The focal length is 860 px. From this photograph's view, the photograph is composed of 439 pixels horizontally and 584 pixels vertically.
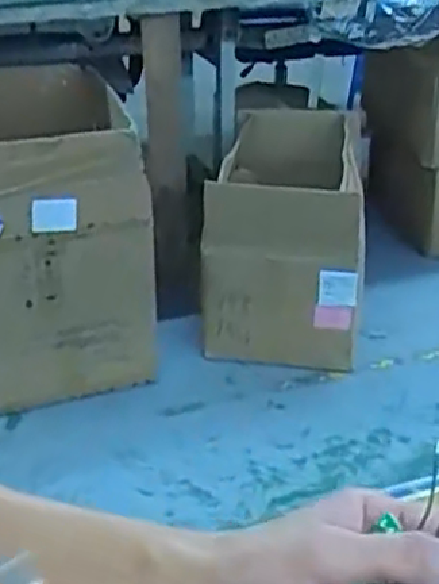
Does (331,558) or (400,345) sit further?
(400,345)

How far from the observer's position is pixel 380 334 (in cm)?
185.0

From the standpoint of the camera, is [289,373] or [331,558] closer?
[331,558]

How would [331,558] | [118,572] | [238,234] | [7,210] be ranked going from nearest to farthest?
[331,558] < [118,572] < [7,210] < [238,234]

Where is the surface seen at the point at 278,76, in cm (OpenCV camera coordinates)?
(18.6, -67.2, 262.9)

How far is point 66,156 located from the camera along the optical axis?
59.37 inches

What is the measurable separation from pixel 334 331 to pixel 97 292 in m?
0.485

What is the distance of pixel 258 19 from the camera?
79.31 inches

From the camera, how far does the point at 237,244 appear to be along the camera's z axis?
1.683 m

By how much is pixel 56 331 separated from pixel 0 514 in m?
1.252

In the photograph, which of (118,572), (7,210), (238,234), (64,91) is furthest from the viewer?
(64,91)

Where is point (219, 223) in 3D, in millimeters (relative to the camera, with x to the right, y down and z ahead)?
(0, -135, 1685)

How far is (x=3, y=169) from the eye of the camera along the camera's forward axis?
1474 mm

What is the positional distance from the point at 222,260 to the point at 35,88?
54.7 cm

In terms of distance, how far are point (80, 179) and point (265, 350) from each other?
1.775 feet

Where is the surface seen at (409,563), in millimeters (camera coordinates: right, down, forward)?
(74, 105, 339)

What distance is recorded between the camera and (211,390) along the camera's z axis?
1765 mm

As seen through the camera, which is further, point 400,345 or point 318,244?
point 400,345

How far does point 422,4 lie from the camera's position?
1883 millimetres

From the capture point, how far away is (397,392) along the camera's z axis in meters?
1.760

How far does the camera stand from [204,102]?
249.6 cm

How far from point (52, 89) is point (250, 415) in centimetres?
81.0

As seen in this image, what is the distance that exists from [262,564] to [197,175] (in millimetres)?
2111
